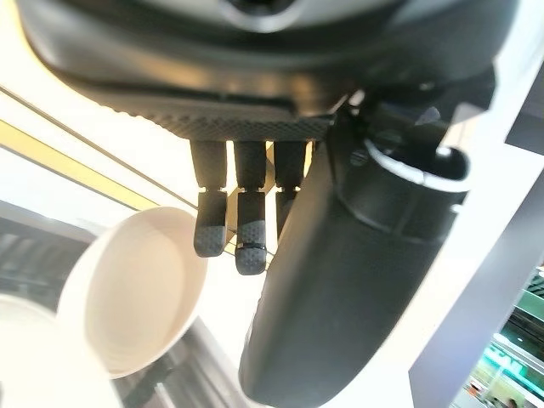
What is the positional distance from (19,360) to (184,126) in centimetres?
27.6

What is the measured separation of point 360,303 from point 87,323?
1.128ft

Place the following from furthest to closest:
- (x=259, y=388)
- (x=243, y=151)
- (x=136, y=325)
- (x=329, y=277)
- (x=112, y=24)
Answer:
(x=136, y=325)
(x=243, y=151)
(x=259, y=388)
(x=329, y=277)
(x=112, y=24)

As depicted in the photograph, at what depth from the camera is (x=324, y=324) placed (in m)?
0.070

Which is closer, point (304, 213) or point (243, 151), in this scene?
point (304, 213)

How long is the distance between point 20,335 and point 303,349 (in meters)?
0.280

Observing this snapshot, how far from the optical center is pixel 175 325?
0.313 m

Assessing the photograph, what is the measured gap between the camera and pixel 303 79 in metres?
0.050

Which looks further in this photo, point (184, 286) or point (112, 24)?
point (184, 286)

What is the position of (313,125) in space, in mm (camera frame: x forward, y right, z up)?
(69, 8, 24)

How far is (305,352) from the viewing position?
7.5 cm

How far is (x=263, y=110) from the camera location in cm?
5.9

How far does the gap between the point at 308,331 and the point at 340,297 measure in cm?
1.4

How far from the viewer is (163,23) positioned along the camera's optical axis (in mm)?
39

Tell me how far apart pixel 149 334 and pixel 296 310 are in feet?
1.020

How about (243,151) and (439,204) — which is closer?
(439,204)

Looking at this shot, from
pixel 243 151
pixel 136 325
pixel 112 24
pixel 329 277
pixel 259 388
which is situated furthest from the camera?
pixel 136 325

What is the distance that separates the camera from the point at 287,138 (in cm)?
8.2

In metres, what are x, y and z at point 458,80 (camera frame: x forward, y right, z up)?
(0.049, 0.034, 0.026)

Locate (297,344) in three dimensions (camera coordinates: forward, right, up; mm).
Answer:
(74, 4, -36)

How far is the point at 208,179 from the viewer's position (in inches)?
5.14

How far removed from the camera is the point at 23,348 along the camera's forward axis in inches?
8.57

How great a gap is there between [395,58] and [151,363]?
37.1cm
